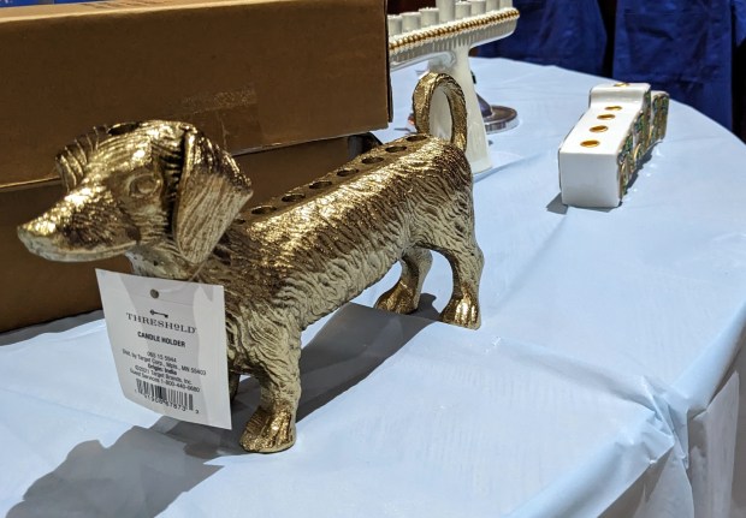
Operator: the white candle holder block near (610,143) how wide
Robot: about 5.6 cm
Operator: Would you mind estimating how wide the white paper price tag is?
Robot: about 5.7 cm
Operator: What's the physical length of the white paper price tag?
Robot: about 8.4 cm
